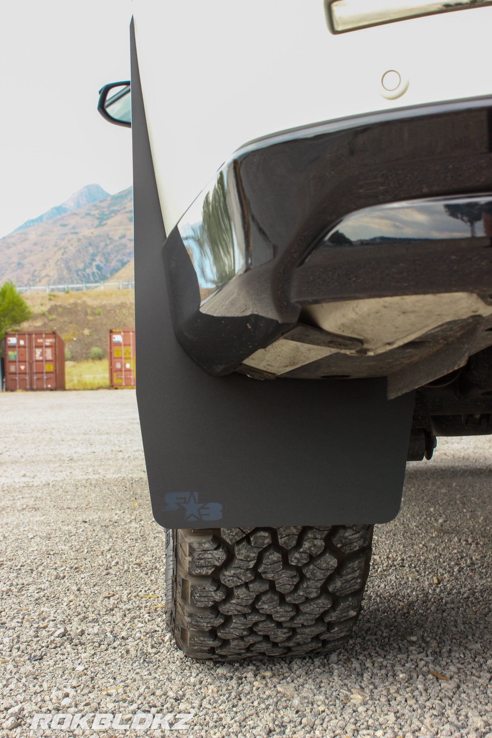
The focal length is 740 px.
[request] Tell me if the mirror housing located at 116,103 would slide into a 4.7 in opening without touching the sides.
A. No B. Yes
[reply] A. No
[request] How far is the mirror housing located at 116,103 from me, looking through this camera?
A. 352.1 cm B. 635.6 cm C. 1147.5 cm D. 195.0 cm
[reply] A. 352.1 cm
